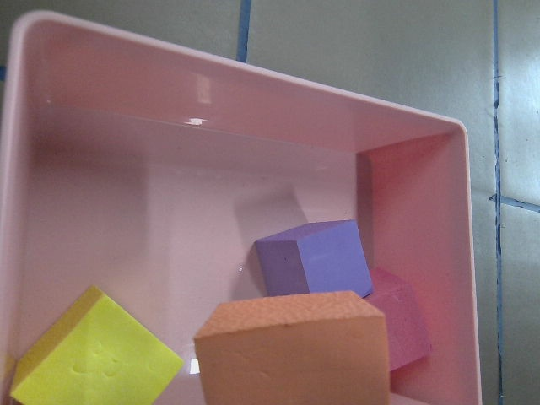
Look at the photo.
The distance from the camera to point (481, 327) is 19 inches.
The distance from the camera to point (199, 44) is 13 inches.
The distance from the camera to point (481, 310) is 19 inches.
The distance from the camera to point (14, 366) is 9 inches.
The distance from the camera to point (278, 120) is 12 inches.
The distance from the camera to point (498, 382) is 19 inches.
